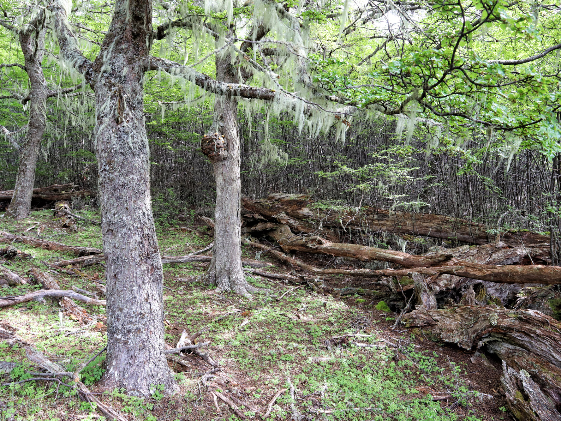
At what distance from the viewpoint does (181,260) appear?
24.6ft

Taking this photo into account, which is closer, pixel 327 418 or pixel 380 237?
pixel 327 418

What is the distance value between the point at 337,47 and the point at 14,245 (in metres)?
8.14

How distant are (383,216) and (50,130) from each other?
1123 centimetres

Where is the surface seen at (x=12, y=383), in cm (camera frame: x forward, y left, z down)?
(258, 212, 137)

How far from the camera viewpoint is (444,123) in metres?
3.76

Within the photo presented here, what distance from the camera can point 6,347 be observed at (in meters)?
3.21

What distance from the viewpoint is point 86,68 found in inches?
113

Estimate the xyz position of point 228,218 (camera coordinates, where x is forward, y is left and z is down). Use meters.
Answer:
(6.18, 1.00, 0.15)

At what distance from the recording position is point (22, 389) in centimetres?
261

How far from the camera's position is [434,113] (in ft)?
9.17

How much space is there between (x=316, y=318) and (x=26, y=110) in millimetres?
10929

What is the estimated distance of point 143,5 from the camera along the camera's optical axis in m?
2.82

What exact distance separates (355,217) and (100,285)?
5.91 metres

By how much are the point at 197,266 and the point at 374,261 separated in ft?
13.6

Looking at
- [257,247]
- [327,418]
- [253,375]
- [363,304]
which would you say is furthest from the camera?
[257,247]

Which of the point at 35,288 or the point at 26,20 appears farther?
the point at 26,20

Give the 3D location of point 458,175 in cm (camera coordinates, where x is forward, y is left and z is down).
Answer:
(750, -429, -84)

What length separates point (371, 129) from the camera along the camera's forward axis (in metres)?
9.59

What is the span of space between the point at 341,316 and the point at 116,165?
4227mm

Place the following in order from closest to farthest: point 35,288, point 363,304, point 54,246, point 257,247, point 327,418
point 327,418, point 35,288, point 363,304, point 54,246, point 257,247

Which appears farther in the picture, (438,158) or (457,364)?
(438,158)

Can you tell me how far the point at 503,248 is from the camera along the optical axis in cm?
588
